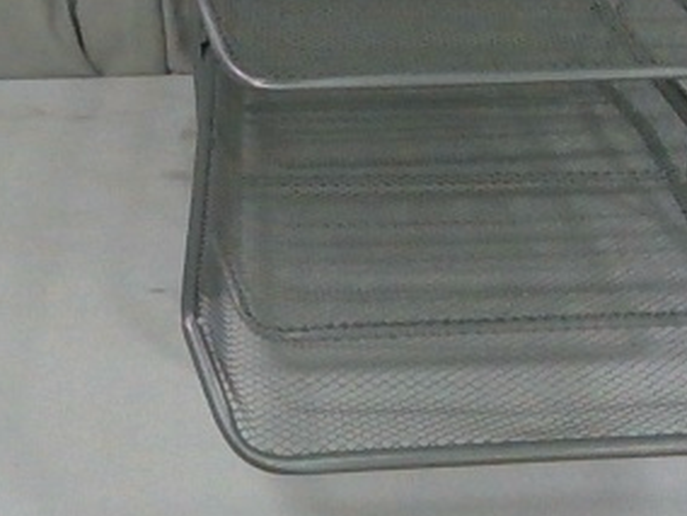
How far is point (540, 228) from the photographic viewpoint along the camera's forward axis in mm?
566

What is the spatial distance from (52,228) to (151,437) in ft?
0.587

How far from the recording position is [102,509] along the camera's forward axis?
1.344 ft

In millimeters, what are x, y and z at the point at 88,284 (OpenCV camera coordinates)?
(-141, 15, 525)

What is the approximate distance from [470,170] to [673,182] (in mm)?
120

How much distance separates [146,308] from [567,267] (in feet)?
0.751

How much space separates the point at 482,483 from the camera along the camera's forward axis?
430 millimetres

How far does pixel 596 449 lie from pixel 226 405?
117 millimetres

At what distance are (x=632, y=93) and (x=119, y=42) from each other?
1.191 feet

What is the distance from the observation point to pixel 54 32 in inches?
26.73

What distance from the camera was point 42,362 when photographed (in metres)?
0.477

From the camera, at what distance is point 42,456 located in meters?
0.429

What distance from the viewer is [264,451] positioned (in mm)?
309

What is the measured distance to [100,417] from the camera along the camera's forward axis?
449 millimetres

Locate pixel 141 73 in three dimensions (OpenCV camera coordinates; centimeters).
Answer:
(-15.2, -13.8, 70.6)

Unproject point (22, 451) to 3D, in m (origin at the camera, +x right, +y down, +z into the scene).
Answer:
(-0.144, 0.087, 0.432)

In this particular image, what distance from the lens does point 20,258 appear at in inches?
21.26

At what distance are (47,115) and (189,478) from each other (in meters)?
0.335
